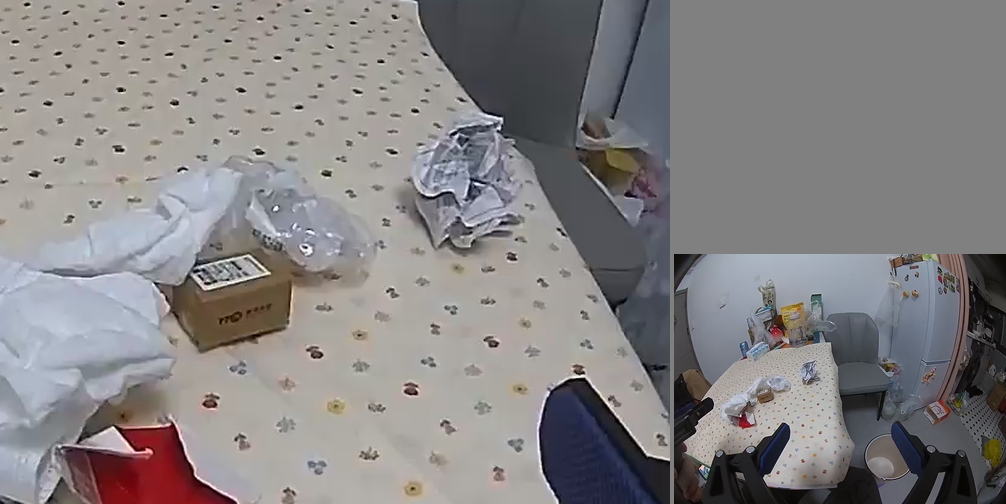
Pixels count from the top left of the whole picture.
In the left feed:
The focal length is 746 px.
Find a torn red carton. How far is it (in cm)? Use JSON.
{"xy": [154, 478], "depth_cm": 25.6}
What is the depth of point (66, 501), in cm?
25.4
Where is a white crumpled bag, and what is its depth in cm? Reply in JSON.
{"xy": [21, 363], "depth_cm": 22.3}
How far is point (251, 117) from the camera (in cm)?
51.6
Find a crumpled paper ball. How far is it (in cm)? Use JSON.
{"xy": [464, 180], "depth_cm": 39.6}
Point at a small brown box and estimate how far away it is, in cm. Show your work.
Position in the image: (235, 302)
Opposite edges: (221, 254), (245, 338)
Span in pixels = √((245 - 221)² + (338 - 254)²) = 87 px
Real span ≈ 3.9 cm
Distance from the camera = focal length · real span / span in pixels = 746 · 3.9 / 87 = 33.4 cm
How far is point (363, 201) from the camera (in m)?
0.439
